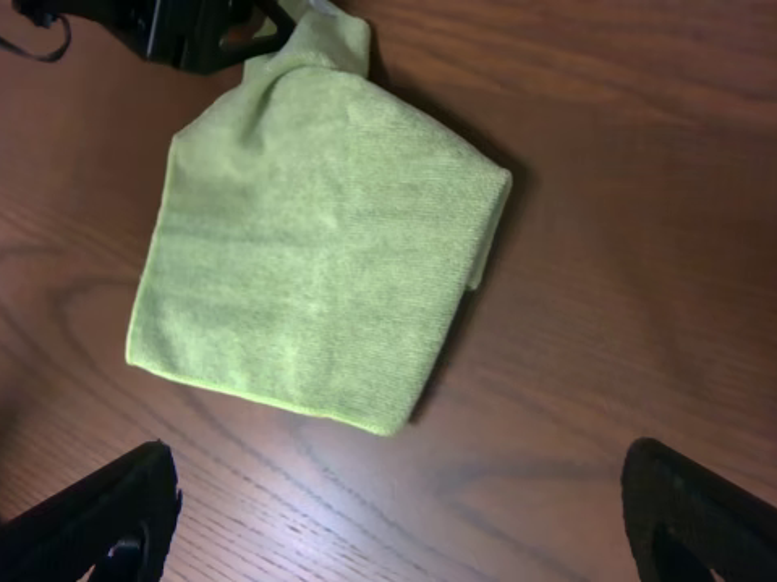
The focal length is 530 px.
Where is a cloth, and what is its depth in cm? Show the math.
Position in the image: (334, 201)
Endpoints: (265, 403), (367, 81)
Apparent span = sqrt((367 - 265)^2 + (403 - 81)^2) = 338 px
True span: about 19.8 cm
Distance = focal length * true span / apparent span = 530 * 19.8 / 338 = 31.0 cm
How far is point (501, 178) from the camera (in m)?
0.270
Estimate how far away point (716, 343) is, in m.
0.257
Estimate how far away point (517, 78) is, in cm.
31.3
